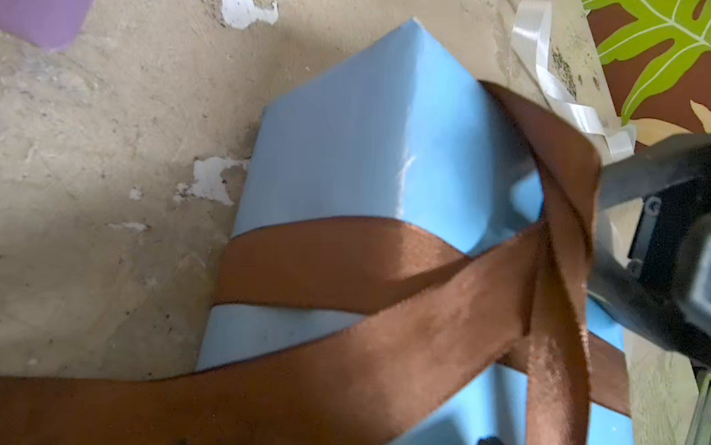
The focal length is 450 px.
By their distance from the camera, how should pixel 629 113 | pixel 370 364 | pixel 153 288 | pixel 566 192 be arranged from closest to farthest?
pixel 370 364
pixel 566 192
pixel 153 288
pixel 629 113

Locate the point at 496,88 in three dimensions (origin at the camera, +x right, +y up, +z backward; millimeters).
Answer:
(41, 37, -133)

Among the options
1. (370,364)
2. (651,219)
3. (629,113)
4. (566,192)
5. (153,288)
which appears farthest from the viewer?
(629,113)

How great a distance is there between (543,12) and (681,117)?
1.140ft

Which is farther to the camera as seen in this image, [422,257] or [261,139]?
[261,139]

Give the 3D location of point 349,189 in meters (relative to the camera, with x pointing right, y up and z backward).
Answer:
(-0.002, 0.008, -0.108)

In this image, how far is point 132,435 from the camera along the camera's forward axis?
0.337 ft

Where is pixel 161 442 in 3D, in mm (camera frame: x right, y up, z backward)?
(-44, -46, -100)

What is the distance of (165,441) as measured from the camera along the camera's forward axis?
9.9 cm

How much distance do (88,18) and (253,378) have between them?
0.12 metres

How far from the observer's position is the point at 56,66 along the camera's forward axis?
12.6 centimetres

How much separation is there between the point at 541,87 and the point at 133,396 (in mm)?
389

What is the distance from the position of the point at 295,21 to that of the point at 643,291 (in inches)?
6.57

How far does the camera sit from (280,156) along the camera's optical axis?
0.458ft

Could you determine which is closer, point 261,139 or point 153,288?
point 153,288

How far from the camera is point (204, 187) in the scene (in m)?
0.15

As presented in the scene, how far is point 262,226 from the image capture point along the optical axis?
0.426 ft

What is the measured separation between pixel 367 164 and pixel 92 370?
8.9 cm

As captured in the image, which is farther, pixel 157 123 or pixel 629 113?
pixel 629 113

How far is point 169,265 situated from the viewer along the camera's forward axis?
5.41 inches

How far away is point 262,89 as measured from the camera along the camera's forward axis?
178mm

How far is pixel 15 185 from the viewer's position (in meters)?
0.11

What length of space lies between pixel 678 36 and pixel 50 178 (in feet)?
2.30
